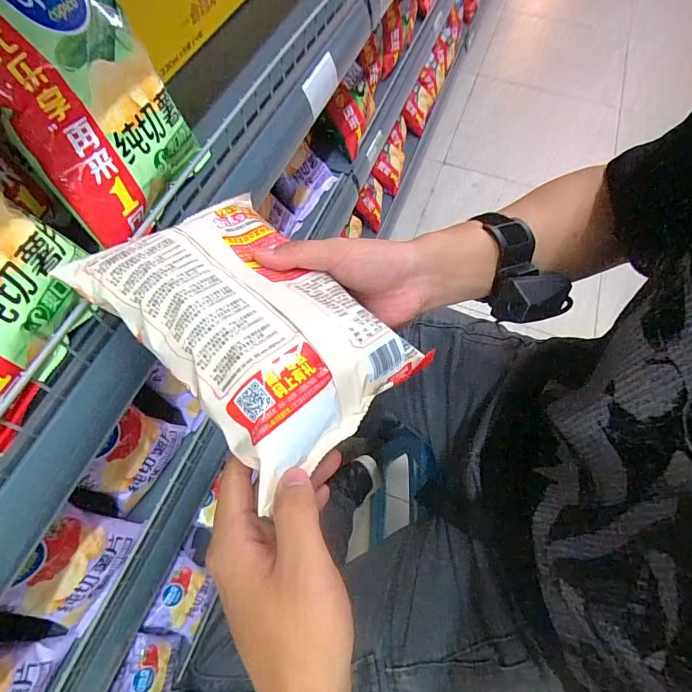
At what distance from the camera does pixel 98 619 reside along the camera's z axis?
1.590ft

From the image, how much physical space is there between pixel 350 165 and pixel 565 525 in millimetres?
733

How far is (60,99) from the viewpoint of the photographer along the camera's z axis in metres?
0.279

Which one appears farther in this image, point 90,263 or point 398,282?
point 398,282

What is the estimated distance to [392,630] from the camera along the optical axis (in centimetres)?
42.0

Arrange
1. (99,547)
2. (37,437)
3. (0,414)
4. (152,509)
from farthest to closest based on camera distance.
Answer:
1. (152,509)
2. (99,547)
3. (37,437)
4. (0,414)

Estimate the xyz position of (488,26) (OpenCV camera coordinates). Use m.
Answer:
(0.536, -1.202, 1.644)

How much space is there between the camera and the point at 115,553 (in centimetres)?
47.7

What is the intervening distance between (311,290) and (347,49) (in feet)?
1.442

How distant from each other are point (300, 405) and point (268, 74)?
1.174 ft

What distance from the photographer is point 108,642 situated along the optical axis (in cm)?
50.5

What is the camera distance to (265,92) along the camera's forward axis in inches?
17.72

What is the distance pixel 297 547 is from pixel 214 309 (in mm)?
137

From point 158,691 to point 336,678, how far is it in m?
0.655

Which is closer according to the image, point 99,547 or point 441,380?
point 99,547

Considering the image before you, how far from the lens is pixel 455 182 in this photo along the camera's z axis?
1.475 m

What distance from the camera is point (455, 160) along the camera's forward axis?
1505mm

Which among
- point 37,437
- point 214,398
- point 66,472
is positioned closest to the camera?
point 214,398

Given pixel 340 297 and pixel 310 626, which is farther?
pixel 340 297

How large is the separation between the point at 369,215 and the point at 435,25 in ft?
1.546

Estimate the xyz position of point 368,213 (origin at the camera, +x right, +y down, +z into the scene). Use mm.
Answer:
(58, -344, 1130)

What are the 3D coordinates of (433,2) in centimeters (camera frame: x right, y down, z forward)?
(20.6, -80.8, 102.7)

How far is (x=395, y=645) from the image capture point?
0.408 metres
